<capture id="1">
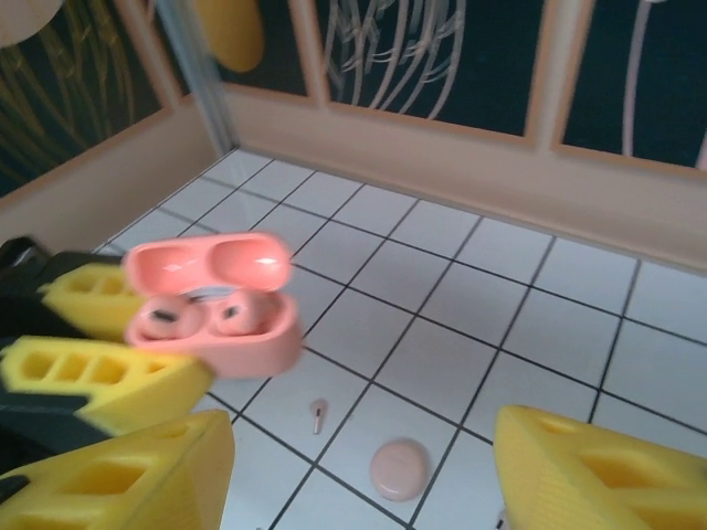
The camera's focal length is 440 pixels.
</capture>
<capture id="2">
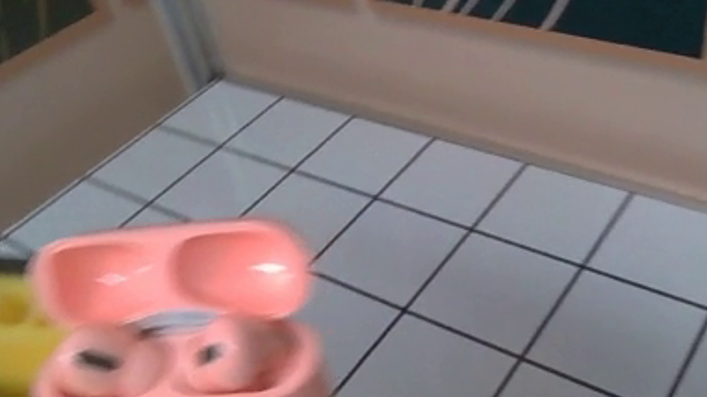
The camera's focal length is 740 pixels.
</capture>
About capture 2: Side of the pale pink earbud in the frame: left.
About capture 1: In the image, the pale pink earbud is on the left.
